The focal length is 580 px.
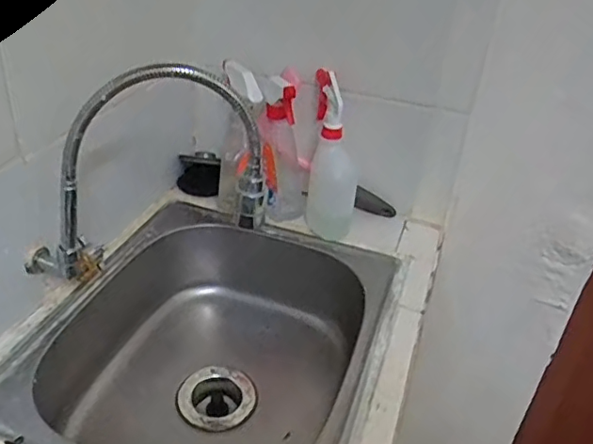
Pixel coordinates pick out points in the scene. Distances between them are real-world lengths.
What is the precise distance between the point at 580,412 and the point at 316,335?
2.770ft

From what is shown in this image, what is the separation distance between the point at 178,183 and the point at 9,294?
0.34 metres

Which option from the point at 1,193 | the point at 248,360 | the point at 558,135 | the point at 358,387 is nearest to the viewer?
the point at 358,387

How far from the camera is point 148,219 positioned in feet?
3.00

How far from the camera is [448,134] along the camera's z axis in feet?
2.91

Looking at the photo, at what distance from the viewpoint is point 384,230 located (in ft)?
3.07

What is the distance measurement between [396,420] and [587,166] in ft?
1.65

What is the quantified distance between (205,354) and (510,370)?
22.59 inches

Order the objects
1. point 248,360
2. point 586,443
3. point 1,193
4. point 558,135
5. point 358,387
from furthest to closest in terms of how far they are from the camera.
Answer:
point 586,443
point 248,360
point 558,135
point 1,193
point 358,387

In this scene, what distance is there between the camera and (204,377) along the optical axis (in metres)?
0.83

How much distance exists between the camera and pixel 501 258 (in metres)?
0.97

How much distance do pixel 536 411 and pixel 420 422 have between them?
1.176ft

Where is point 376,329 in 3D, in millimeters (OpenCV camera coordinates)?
(105, 141, 756)

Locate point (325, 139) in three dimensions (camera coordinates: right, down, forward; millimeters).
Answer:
(43, -124, 872)

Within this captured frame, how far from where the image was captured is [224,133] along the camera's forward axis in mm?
976

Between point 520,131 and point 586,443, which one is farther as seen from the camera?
point 586,443

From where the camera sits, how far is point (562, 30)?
0.67 meters

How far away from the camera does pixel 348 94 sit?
91.8cm

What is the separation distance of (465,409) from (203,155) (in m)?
0.75

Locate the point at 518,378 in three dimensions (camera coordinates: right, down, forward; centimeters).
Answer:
(42.3, 29.9, 110.6)

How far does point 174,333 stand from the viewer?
961mm

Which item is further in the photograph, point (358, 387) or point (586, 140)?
point (586, 140)

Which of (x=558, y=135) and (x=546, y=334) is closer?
(x=558, y=135)
